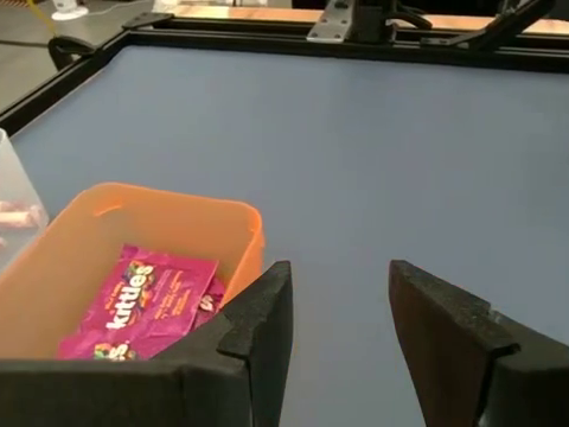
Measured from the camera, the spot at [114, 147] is 41.2 centimeters away.
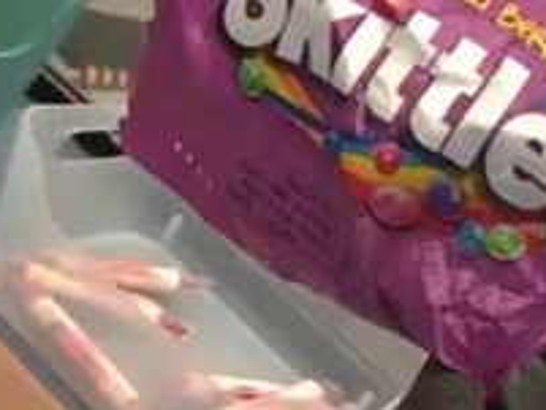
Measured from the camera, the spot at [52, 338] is 38.9 centimeters away.
